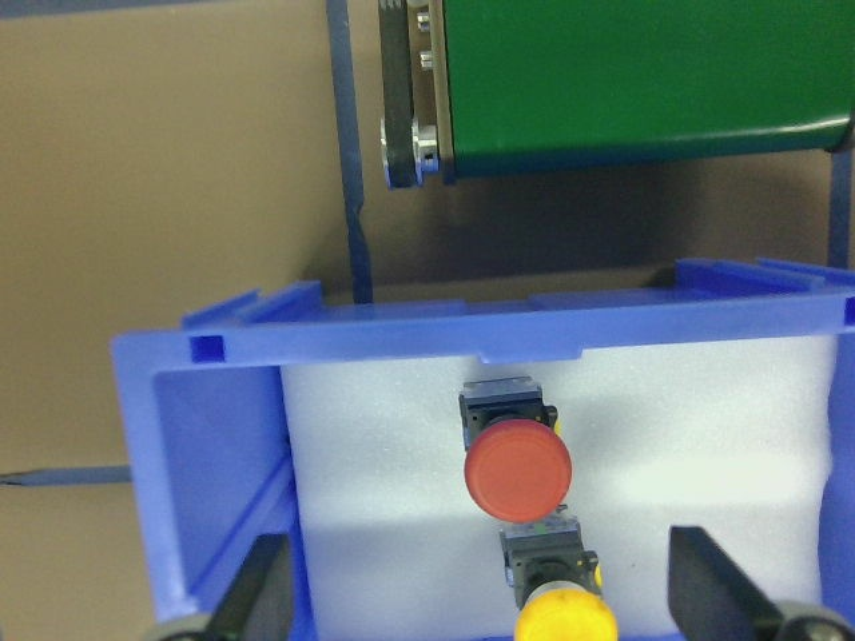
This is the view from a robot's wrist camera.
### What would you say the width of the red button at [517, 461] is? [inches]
Roughly 1.5 in.

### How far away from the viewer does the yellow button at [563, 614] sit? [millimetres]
It's 230 mm away.

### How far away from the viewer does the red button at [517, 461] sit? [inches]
Somewhere near 9.0 in.

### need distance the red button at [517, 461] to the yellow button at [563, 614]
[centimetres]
~6.0 cm

